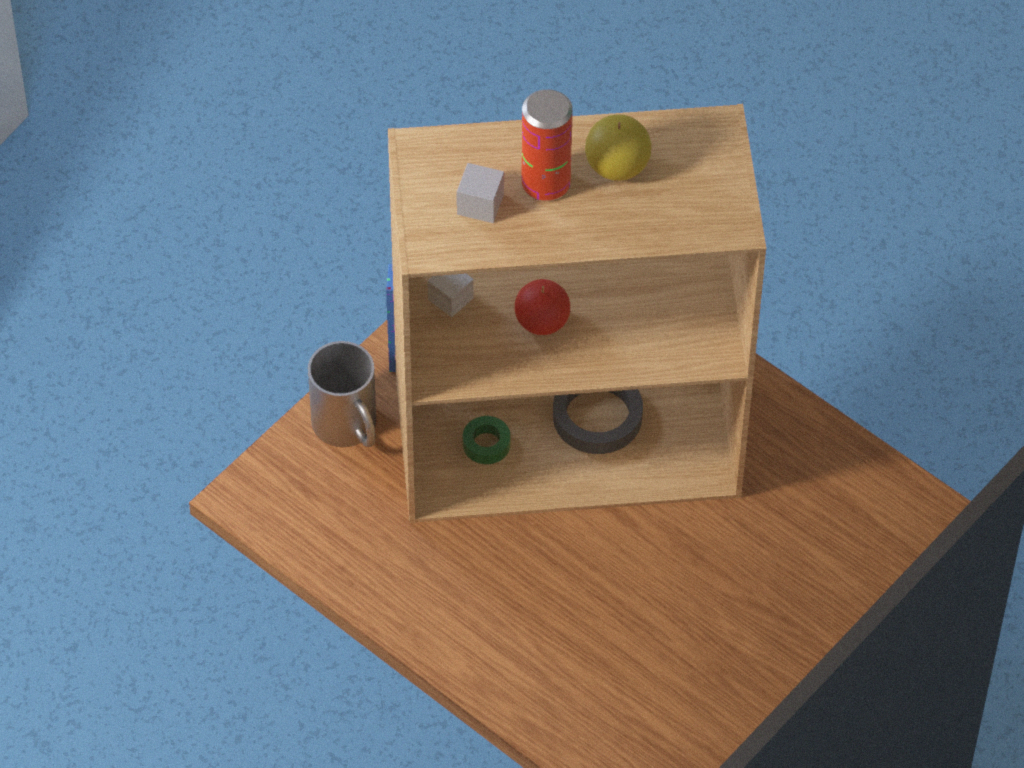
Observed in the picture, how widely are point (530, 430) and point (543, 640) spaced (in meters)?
0.285

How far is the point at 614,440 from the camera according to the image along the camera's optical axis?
4537 mm

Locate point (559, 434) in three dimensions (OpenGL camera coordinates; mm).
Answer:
(56, -60, -4567)

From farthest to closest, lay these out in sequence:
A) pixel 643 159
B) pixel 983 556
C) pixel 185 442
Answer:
1. pixel 185 442
2. pixel 983 556
3. pixel 643 159

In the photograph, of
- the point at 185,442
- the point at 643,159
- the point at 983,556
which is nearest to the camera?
the point at 643,159

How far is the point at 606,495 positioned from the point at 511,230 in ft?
1.643

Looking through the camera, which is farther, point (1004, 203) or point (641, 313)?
point (1004, 203)

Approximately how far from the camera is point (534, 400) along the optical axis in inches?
181.02

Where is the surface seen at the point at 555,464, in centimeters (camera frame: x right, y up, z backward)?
(5.1, -9.5, -454.7)

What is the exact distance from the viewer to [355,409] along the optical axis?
4.507 metres

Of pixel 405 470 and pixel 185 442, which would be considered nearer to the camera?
pixel 405 470

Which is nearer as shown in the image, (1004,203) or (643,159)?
(643,159)

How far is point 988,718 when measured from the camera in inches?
207.65

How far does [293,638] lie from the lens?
5340mm

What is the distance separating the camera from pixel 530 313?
4.313m

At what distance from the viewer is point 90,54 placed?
5.925 meters

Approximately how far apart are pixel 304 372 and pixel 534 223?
4.912 feet

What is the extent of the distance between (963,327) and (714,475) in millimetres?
1198

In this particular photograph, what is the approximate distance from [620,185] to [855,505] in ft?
1.901

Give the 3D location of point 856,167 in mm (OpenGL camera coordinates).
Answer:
(519, 326, -5810)

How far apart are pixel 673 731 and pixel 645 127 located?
2.256 ft

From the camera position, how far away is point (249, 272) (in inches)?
224.14

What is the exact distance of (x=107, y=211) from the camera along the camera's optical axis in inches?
226.58
